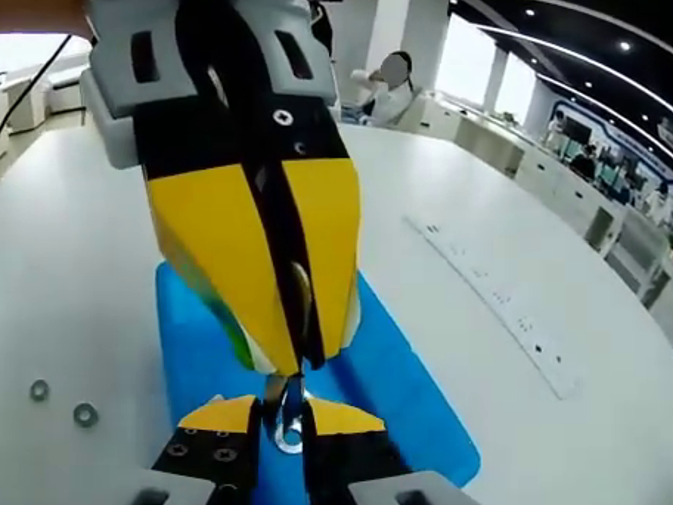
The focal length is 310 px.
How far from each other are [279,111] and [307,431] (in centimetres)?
9.2

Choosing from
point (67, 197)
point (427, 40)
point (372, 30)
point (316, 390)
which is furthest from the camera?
point (372, 30)

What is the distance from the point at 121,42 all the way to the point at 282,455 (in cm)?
19.0

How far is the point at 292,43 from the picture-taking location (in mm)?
87

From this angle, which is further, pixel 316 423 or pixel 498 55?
pixel 498 55

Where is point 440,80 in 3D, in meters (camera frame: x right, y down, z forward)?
(1.717, -2.633, 4.138)

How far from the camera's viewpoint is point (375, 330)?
0.177 meters

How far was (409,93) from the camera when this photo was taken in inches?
72.74

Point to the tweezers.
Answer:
(282, 402)

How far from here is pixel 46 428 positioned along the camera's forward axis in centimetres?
9.3

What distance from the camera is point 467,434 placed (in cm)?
11.9

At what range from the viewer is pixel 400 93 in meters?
1.831

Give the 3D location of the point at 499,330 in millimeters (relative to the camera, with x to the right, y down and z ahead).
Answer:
(162, 73, 269)

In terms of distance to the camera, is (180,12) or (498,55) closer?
(180,12)

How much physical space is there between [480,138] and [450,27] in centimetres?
262.0

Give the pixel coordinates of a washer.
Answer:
(290, 437)

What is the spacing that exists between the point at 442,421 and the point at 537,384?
166 mm

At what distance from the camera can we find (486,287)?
1.047 feet

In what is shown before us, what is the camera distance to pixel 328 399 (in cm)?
17.3
